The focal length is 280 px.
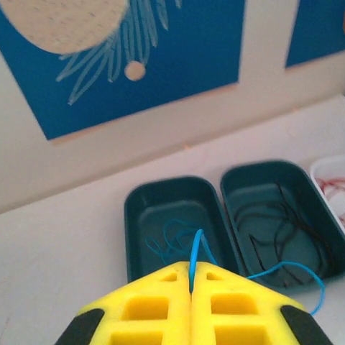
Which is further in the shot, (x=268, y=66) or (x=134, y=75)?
(x=268, y=66)

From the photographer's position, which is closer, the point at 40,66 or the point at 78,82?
the point at 40,66

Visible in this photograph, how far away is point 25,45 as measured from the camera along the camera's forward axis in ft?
1.375

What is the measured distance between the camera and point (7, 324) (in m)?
0.443

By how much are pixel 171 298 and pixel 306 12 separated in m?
0.678

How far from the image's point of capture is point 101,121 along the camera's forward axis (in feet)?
1.812

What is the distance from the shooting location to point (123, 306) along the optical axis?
0.065m

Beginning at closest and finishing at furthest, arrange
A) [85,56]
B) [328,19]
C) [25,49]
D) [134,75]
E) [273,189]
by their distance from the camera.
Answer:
[25,49], [85,56], [134,75], [273,189], [328,19]

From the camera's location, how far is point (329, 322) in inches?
15.66

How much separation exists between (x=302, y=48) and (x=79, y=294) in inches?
26.75

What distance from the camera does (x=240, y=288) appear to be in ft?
0.234

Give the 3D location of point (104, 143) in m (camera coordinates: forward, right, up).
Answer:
(0.589, -0.140, 0.060)

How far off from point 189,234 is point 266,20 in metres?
0.443

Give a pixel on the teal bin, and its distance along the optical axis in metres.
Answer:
(138,216), 0.539 metres

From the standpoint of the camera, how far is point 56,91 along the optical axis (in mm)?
481

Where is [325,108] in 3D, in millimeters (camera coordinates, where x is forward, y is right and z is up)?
(740, 416, 174)

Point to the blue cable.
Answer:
(196,248)

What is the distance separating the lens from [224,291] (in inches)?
2.77

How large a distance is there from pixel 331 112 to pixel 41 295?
773 mm
